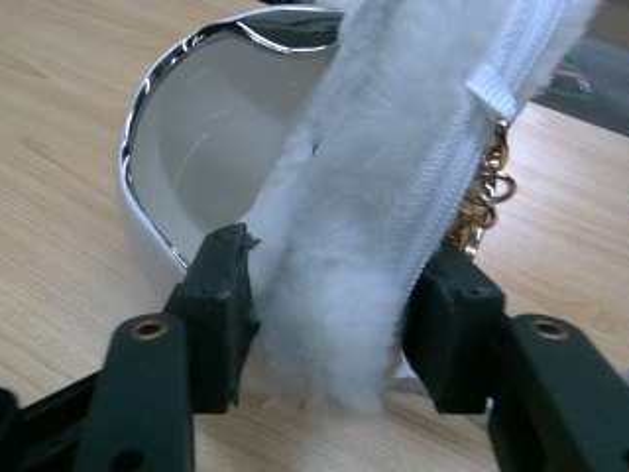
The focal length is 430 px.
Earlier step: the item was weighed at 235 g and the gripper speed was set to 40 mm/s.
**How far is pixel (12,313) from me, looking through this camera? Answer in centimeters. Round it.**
19cm

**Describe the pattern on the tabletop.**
The tabletop has a light brown wood-grain pattern.

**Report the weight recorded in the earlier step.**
235 g

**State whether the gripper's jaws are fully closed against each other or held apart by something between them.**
The jaws are held apart, with a fuzzy white item between them.

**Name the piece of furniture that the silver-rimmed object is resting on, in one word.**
Table

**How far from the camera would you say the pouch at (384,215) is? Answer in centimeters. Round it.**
8cm

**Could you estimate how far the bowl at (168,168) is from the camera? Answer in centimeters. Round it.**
14cm

